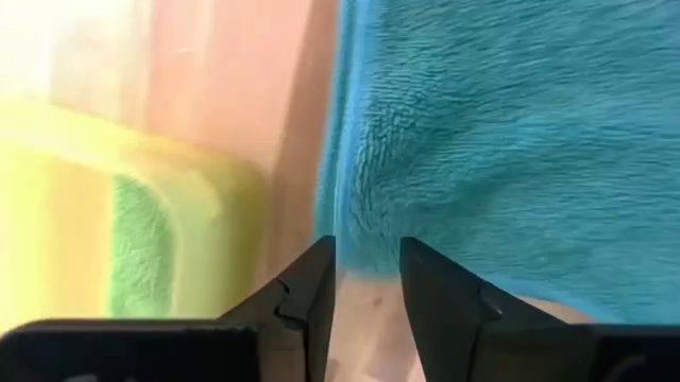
the towel seen at [502, 149] fingertip range (centimeters): 5.7
